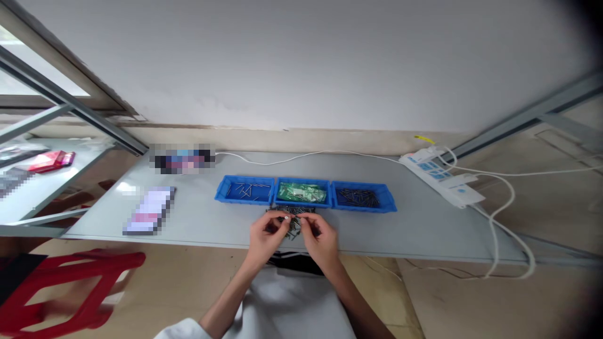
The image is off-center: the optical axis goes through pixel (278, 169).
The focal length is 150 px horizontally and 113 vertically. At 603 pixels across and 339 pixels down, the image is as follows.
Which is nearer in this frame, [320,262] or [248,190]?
[320,262]

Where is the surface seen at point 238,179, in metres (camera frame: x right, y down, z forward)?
(-0.122, 0.042, 0.446)

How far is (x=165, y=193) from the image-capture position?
44.5cm

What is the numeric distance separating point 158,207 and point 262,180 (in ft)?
1.030

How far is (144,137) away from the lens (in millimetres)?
503

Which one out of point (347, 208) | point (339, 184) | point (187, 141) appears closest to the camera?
point (347, 208)

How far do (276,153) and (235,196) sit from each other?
255mm

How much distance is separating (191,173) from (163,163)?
0.082 meters

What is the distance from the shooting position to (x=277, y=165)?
54.2cm

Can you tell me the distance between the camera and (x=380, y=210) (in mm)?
372

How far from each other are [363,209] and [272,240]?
0.248 metres

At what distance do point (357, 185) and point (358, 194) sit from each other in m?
0.031

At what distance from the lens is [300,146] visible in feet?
1.702

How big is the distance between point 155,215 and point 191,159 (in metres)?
0.233

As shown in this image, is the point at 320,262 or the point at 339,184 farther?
the point at 339,184

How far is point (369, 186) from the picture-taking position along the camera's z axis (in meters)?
0.421

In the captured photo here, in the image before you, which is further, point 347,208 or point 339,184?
point 339,184

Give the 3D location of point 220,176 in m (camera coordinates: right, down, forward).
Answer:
(-0.194, 0.031, 0.489)

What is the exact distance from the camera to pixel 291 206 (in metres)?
0.404

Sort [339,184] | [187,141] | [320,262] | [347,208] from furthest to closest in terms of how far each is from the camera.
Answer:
[187,141]
[339,184]
[347,208]
[320,262]

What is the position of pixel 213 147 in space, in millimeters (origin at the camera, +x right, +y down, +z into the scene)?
(-220, -95, 493)

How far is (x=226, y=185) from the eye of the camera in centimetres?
43.1

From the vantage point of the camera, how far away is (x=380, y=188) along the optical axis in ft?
1.338
